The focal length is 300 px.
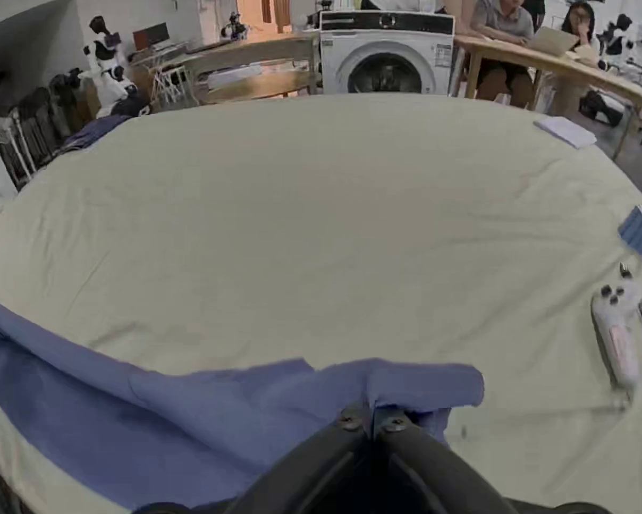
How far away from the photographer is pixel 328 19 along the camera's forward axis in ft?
3.53

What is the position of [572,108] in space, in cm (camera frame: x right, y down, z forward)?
(169.1, -109.2, 143.2)

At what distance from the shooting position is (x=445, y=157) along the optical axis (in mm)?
510

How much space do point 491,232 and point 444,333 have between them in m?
0.18

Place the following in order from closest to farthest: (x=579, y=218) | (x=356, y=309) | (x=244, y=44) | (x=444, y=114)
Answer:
1. (x=356, y=309)
2. (x=579, y=218)
3. (x=444, y=114)
4. (x=244, y=44)

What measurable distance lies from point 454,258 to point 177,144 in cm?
71.6

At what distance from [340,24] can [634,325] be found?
56.31 inches

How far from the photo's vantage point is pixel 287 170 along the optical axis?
1.694ft

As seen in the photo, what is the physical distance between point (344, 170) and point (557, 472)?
49.7 cm

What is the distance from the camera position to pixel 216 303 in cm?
32.3

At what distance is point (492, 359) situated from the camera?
0.24 m

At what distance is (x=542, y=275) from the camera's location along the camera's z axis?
0.965ft

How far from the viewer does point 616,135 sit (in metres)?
2.21

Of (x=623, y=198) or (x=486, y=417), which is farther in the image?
(x=623, y=198)

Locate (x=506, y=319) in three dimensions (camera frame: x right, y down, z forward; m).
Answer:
(0.186, 0.063, 0.262)

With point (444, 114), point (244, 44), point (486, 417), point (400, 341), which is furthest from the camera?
point (244, 44)

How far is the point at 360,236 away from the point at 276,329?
0.513ft

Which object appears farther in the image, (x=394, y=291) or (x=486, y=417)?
(x=394, y=291)

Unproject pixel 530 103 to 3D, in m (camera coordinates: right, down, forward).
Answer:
(1.403, -1.109, 1.586)

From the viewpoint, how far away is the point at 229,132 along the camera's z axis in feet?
2.31

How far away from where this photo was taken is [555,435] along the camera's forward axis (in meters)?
0.17

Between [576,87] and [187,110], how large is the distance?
2315 millimetres

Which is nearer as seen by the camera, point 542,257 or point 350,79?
point 542,257
